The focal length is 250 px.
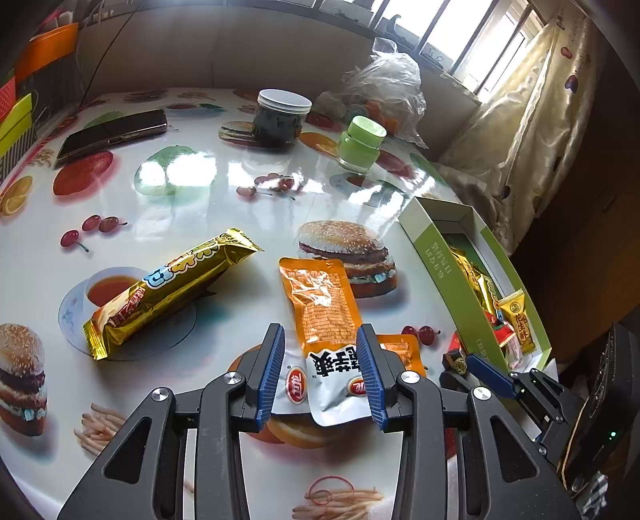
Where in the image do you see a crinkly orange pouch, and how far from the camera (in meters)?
(324,304), 0.166 meters

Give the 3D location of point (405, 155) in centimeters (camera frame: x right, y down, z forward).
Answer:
(17.1, -22.3, 42.6)

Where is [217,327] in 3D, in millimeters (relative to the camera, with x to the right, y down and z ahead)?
(-62, 36, 140)

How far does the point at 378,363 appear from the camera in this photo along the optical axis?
87mm

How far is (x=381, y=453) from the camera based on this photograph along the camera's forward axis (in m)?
0.125

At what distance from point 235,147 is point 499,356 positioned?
0.351 m

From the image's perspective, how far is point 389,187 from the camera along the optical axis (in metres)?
0.315

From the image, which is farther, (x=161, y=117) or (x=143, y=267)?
(x=161, y=117)

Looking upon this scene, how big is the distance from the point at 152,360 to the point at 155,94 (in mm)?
469

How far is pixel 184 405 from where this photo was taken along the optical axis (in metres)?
0.065

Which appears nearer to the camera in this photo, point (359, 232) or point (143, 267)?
point (143, 267)

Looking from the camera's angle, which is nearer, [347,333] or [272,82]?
[347,333]

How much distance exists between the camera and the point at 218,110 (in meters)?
0.304

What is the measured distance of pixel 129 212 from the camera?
0.521 ft

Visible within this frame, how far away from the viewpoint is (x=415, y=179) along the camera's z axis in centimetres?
36.8

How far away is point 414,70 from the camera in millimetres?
322

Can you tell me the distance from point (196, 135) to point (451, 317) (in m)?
0.358

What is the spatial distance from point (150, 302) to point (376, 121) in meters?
0.502
